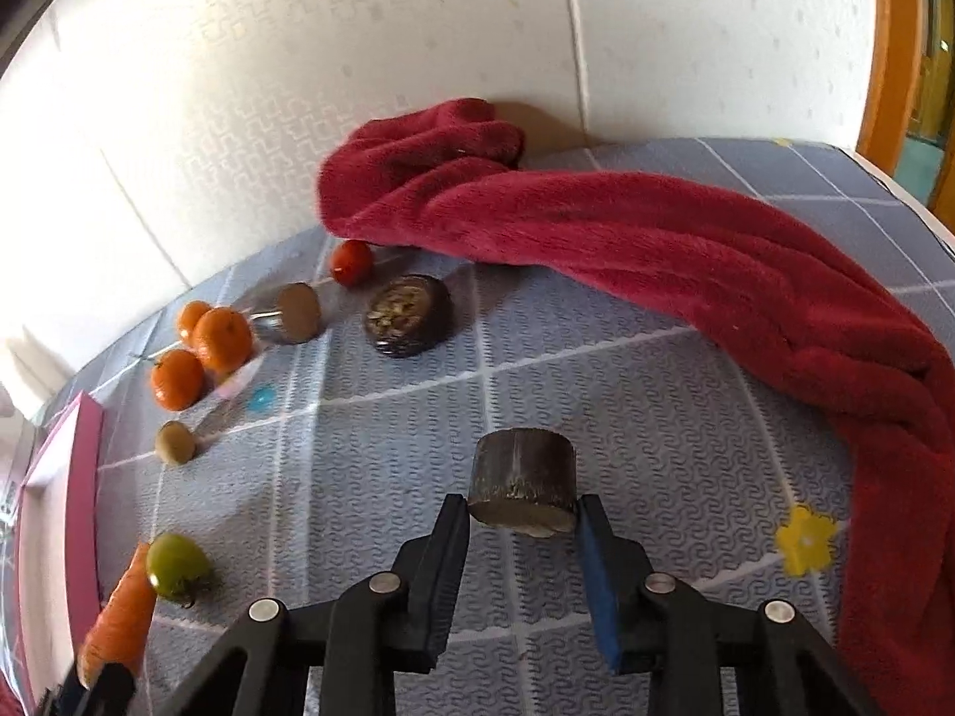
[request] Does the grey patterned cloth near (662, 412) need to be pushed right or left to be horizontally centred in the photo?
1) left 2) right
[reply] 1
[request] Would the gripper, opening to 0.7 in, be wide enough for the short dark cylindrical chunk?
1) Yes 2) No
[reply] 2
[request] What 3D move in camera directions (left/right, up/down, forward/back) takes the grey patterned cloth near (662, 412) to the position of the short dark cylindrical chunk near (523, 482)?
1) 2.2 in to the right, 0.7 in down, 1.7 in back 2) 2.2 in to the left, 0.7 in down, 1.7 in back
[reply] 2
